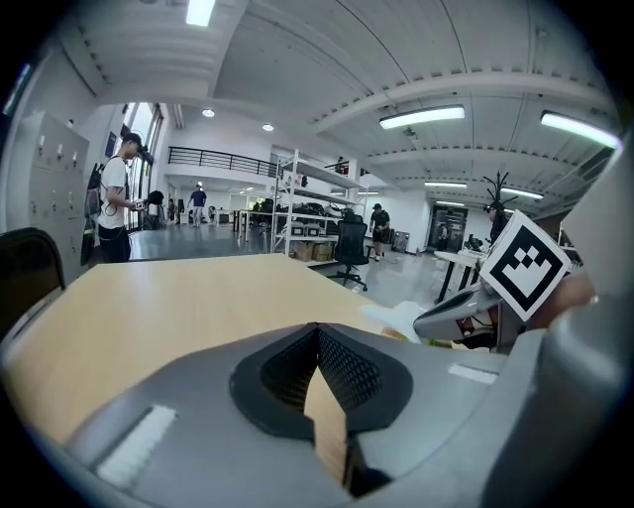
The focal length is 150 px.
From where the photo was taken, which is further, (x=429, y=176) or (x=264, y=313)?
(x=429, y=176)

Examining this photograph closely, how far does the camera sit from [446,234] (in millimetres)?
4957

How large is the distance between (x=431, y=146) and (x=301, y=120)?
2.67 metres

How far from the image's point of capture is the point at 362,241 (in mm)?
2339

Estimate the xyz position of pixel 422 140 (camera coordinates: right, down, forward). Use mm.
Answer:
(2092, -2216, 2173)

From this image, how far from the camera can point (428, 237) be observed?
546.2 centimetres

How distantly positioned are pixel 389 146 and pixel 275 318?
3.93m

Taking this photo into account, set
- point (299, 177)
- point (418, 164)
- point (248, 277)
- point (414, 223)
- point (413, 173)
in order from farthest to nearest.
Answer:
point (414, 223)
point (413, 173)
point (418, 164)
point (299, 177)
point (248, 277)

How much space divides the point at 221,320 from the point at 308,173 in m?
2.76

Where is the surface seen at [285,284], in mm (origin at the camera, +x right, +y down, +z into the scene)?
(-105, 109, 498)

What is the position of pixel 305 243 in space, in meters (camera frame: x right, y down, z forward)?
(-0.186, -0.152, 2.531)

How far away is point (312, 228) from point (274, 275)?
2.12 metres

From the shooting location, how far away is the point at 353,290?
2.09m

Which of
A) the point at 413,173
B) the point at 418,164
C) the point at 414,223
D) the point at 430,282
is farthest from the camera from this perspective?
the point at 414,223

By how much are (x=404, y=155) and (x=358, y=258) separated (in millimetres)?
2905

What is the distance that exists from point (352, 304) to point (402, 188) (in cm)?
620.0

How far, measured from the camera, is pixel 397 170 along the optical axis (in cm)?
392.0

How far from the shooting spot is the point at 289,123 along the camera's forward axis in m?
2.13

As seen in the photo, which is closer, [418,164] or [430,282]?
[430,282]

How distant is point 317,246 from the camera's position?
2624 millimetres

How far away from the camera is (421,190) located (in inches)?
187.52

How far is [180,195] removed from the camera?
165.40 inches

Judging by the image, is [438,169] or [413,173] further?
[413,173]
